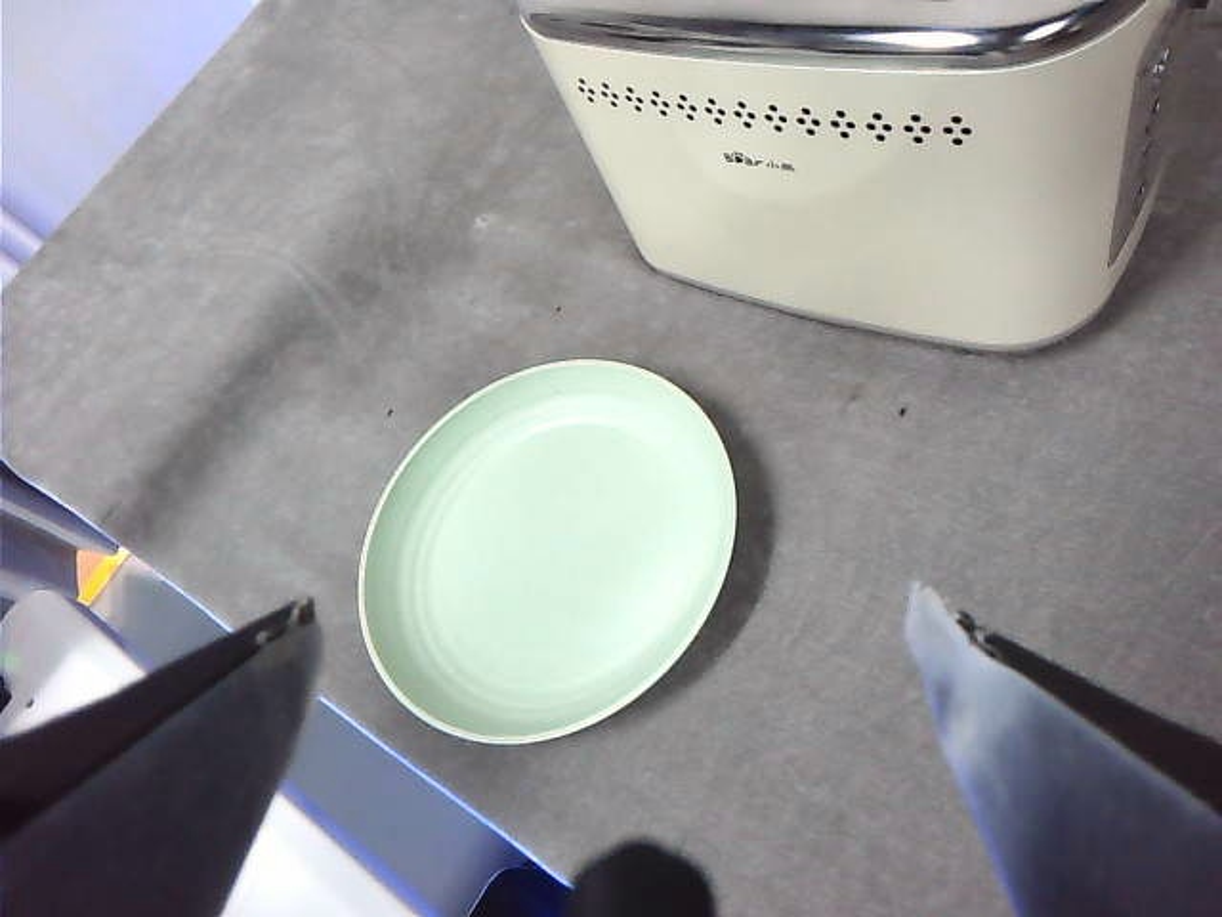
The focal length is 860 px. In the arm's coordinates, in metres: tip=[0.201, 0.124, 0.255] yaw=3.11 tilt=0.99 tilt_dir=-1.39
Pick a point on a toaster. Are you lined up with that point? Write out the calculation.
Toaster: pixel (936, 170)
Where the gripper would land if lowered straight down: (817, 868)
Offset right in the image ≈ 0.083 m
Offset up in the image ≈ 0.203 m
Image right, in the arm's axes = (cos(yaw), sin(yaw)) = (cos(3.11), sin(3.11)) = (-1.000, 0.032)
Image up, in the arm's axes = (-sin(yaw), cos(yaw)) = (-0.032, -1.000)
Move = offset right · image right + offset up · image up = 0.083 · (-1.000, 0.032) + 0.203 · (-0.032, -1.000) = (-0.089, -0.200) m
Target = tip + move = (0.201, 0.124) + (-0.089, -0.200) = (0.112, -0.076) m
Length of the move = √((-0.089)² + (-0.200)²) = 0.219 m
Lined up (within 0.02 m)? 0.219 ≥ 0.02, so no
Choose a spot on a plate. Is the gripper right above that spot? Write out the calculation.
Plate: pixel (548, 539)
Where the gripper would land if lowered straight down: (817, 868)
Offset right in the image ≈ -0.116 m
Offset up in the image ≈ 0.154 m
Image right, in the arm's axes = (cos(yaw), sin(yaw)) = (cos(3.11), sin(3.11)) = (-1.000, 0.032)
Image up, in the arm's axes = (-sin(yaw), cos(yaw)) = (-0.032, -1.000)
Move = offset right · image right + offset up · image up = -0.116 · (-1.000, 0.032) + 0.154 · (-0.032, -1.000) = (0.111, -0.158) m
Target = tip + move = (0.201, 0.124) + (0.111, -0.158) = (0.312, -0.034) m
Length of the move = √(0.111² + (-0.158)²) = 0.193 m
Lined up (within 0.02 m)? 0.193 ≥ 0.02, so no
